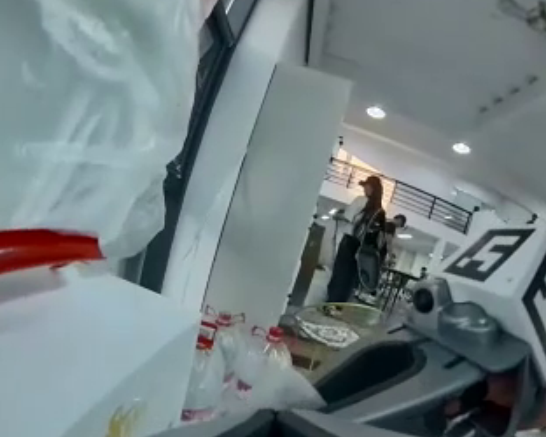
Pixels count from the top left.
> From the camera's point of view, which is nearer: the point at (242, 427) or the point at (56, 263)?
The point at (242, 427)
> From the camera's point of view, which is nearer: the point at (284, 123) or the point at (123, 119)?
The point at (123, 119)
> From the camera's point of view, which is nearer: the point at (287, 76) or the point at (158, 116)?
The point at (158, 116)
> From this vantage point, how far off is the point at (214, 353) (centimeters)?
Approx. 89.1 centimeters
